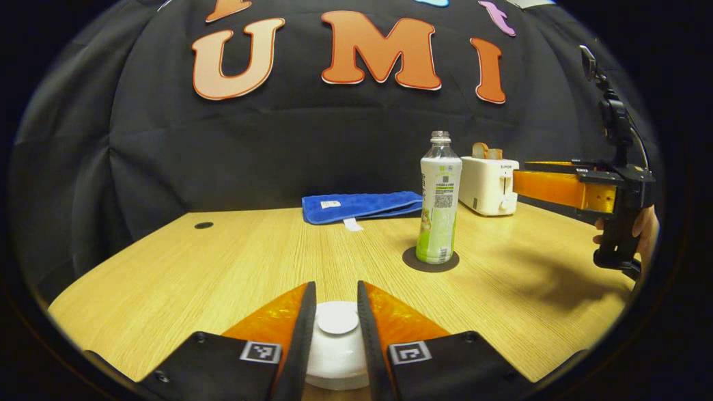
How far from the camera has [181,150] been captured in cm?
49.3

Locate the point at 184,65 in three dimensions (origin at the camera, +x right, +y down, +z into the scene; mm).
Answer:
(-520, -485, 388)

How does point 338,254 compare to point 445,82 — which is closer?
point 338,254

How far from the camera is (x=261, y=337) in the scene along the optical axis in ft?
0.245

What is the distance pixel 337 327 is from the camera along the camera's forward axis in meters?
0.098

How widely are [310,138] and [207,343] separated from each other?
1.953 feet

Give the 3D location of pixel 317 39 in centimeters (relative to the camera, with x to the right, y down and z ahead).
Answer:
(-9.7, -52.8, 46.3)

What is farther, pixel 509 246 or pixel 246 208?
pixel 246 208

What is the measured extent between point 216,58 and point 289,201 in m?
0.578

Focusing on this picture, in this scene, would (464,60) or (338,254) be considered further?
(464,60)

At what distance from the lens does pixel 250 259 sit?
345 mm

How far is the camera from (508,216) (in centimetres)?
51.0

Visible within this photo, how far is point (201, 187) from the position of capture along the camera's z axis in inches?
22.24

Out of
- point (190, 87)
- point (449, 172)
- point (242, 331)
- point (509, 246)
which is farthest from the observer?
point (190, 87)

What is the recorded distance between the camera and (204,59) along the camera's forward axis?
40.4 cm

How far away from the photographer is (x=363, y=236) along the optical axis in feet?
1.499

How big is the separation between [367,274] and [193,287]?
266 millimetres

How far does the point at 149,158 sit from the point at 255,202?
0.413 metres

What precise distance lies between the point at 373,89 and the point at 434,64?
0.228 m

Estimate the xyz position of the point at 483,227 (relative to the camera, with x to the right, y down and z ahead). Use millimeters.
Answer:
(301, 73, 451)

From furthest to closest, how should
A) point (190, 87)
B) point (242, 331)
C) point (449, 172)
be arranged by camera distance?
point (190, 87), point (449, 172), point (242, 331)

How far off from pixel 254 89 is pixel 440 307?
0.689 meters

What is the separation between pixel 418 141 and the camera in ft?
2.044
